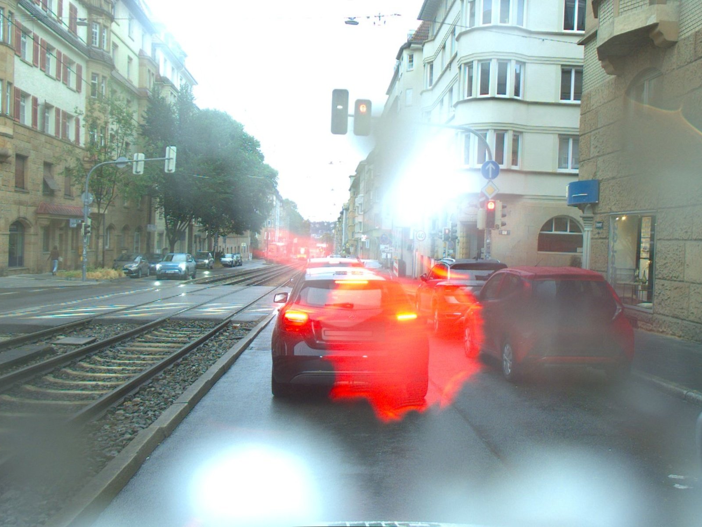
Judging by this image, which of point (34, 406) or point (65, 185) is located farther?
point (65, 185)

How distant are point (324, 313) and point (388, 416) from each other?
1242 mm

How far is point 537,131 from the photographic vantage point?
34471 mm

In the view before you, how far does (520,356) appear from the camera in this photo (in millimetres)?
9051

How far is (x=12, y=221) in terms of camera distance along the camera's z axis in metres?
36.2

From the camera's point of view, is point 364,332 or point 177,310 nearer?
point 364,332

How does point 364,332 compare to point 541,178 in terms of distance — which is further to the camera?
point 541,178

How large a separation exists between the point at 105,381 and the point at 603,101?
14133 mm

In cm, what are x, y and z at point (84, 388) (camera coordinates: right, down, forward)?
(-334, 149, 887)

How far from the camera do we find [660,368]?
32.4 ft

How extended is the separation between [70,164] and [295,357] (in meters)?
40.8

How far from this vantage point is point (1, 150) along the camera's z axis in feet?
112

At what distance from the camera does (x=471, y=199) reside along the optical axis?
34.9 m

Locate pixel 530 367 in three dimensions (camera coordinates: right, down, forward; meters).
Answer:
(2.35, 1.30, 9.32)

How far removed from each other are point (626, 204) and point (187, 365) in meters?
11.1

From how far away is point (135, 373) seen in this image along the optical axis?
9.80 m

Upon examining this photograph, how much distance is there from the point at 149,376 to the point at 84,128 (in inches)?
1320

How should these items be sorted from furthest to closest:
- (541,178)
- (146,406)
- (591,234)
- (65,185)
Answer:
(65,185), (541,178), (591,234), (146,406)

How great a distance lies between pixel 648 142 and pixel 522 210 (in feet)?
61.3

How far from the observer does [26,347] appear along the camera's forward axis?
12.1 m

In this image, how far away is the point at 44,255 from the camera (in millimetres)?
40707

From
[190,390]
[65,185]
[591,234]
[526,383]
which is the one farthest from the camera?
[65,185]

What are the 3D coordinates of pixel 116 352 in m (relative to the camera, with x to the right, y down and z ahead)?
(-3.92, 1.43, 11.86)
